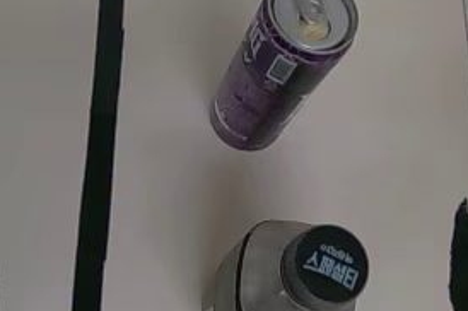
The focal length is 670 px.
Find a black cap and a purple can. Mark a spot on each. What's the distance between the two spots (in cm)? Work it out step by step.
Black cap: pixel (325, 262), depth: about 31.8 cm
Purple can: pixel (301, 31), depth: about 37.6 cm
Difference in the image plane: about 12.2 cm
Depth difference = 37.6 - 31.8 = 5.8 cm
Distance = sqrt(difference in the image plane^2 + depth difference^2) = sqrt(12.2^2 + 5.8^2) = 13.5 cm
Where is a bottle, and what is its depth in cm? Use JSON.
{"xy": [287, 287], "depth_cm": 32.1}
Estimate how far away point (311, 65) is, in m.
0.383
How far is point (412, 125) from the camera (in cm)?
56.0
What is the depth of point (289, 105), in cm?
43.1
